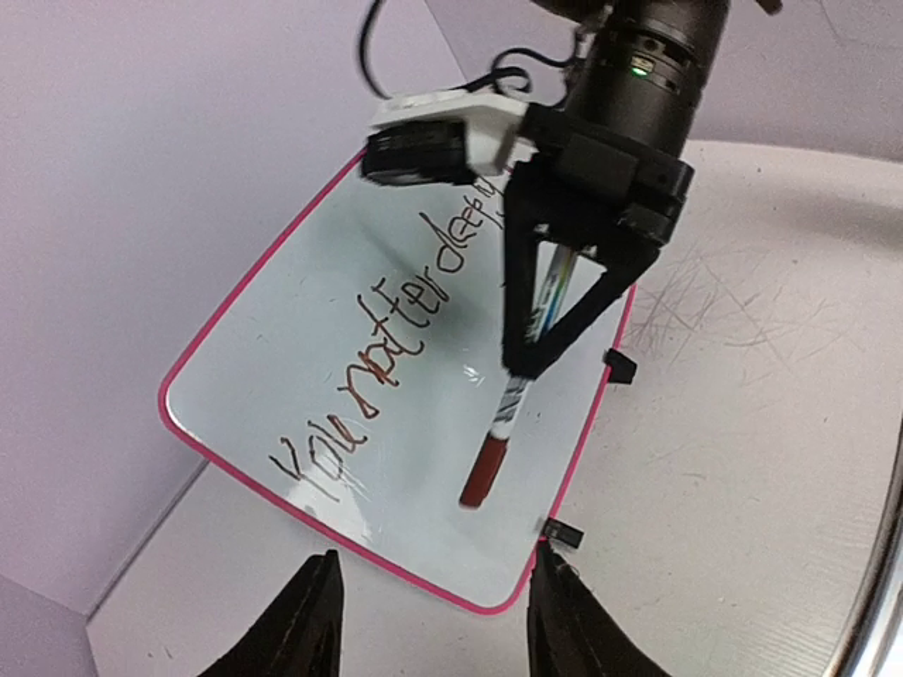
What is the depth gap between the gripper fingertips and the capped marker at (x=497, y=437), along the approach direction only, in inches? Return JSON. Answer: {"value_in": 4.4}
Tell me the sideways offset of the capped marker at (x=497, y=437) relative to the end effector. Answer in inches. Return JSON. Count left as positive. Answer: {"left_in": -1.0}
